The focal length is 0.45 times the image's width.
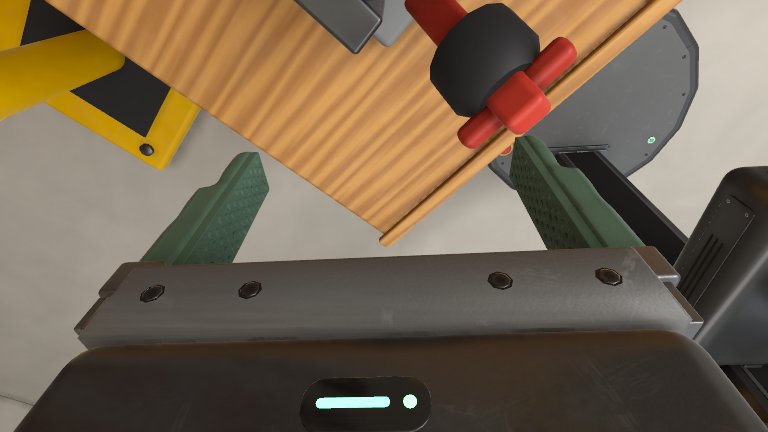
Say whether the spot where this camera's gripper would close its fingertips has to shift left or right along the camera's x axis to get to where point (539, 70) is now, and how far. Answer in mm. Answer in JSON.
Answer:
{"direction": "right", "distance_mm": 81}

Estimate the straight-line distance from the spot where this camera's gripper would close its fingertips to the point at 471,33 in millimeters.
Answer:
91

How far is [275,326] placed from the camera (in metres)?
0.066

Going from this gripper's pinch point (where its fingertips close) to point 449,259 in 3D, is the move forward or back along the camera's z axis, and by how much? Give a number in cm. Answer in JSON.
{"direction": "back", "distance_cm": 8.5}

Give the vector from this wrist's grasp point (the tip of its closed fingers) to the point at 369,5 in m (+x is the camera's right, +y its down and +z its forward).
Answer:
(-0.009, -0.092, 0.036)

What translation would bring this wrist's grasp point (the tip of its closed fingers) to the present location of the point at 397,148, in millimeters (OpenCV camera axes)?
(17, -68, 327)

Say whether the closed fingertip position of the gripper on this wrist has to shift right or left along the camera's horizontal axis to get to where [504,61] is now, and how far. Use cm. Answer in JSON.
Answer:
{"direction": "right", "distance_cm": 6.2}

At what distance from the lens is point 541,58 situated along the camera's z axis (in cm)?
18.9

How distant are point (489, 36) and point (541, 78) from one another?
3.5cm

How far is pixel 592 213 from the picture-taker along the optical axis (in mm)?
106

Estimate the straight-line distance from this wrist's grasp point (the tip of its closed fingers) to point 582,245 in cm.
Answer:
8.9

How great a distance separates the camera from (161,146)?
1.237 m

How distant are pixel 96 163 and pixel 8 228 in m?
0.627

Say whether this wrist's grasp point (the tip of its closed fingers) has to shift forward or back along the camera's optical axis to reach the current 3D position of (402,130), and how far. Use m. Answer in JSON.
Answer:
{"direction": "forward", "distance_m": 0.311}

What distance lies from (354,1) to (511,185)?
0.990 m

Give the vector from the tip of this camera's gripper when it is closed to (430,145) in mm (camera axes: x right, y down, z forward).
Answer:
(62, -72, 323)

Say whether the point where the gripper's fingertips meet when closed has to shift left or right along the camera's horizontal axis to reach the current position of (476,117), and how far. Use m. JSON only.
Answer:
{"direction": "right", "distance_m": 0.053}

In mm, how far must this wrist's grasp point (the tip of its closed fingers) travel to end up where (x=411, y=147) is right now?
335

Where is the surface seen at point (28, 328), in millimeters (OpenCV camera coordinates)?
(-1955, 619, 1982)

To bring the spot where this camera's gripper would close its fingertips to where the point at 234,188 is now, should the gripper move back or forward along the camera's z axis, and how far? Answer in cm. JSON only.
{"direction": "back", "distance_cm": 2.7}
